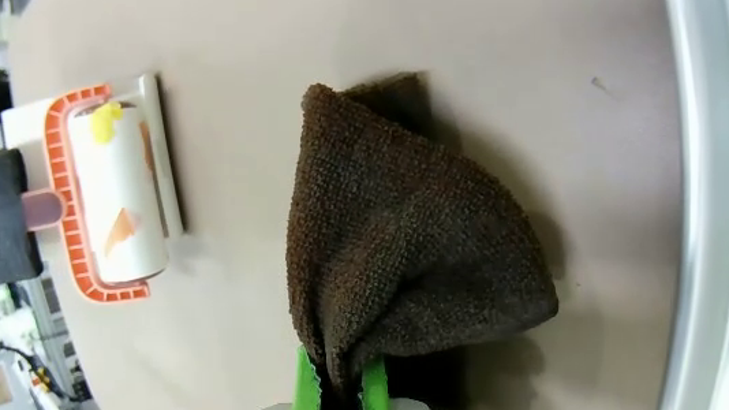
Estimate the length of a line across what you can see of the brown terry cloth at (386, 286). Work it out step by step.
Actual span ≈ 7.1 cm
Edge pixels: (290, 310), (540, 250)
Apparent span = sqrt((540 - 290)^2 + (310 - 250)^2) = 257 px
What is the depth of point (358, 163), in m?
0.134
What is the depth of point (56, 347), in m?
1.742
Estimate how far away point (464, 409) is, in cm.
19.3
